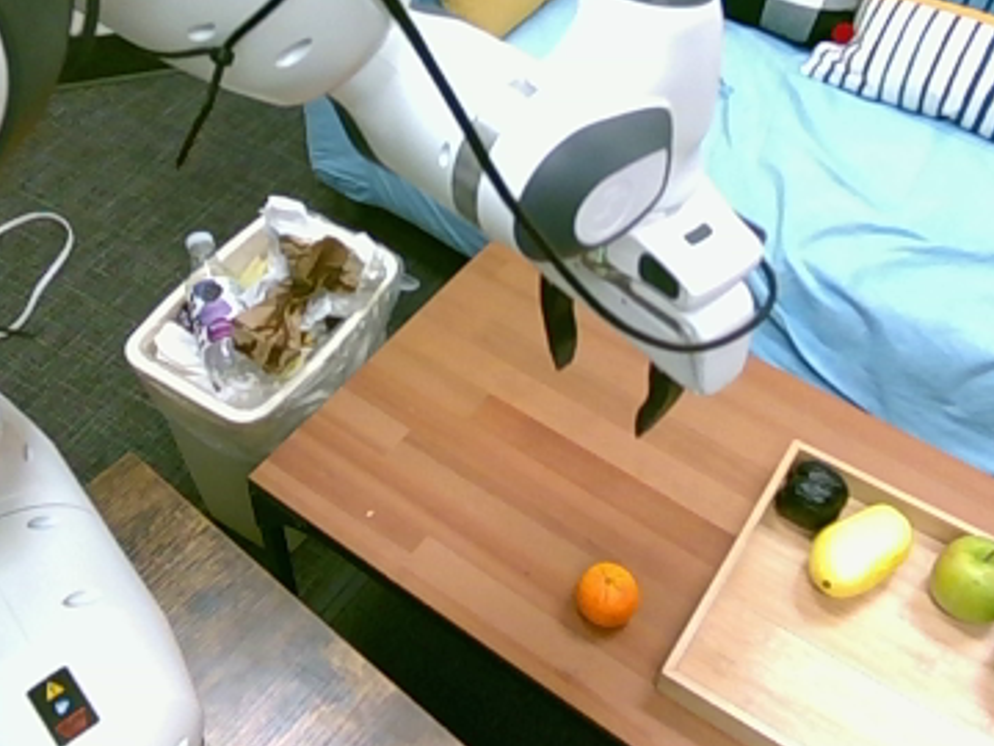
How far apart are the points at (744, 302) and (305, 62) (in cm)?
38.3
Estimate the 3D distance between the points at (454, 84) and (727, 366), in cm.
25.7
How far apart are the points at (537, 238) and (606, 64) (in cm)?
9.8
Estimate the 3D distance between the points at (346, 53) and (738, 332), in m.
0.38
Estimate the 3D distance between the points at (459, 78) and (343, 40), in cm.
21.4
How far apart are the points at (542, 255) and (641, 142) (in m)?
0.08
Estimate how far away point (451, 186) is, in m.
0.60
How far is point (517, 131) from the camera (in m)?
0.57
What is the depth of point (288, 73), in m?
0.40
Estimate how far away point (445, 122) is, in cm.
59.5
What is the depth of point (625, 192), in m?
0.59
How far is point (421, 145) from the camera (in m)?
0.61
